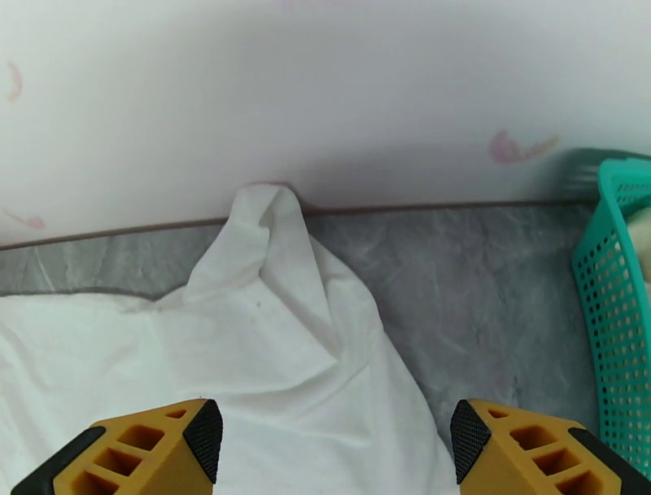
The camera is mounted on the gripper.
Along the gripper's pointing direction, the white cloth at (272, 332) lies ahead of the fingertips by 13 cm.
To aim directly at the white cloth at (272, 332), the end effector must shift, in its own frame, down.
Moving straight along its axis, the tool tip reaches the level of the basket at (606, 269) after 11 cm.
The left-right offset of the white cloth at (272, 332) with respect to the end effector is 5 cm left.
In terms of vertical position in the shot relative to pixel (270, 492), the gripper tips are further up.
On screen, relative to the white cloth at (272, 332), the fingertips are lower.
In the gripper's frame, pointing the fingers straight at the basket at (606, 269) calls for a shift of 21 cm right and 2 cm down.
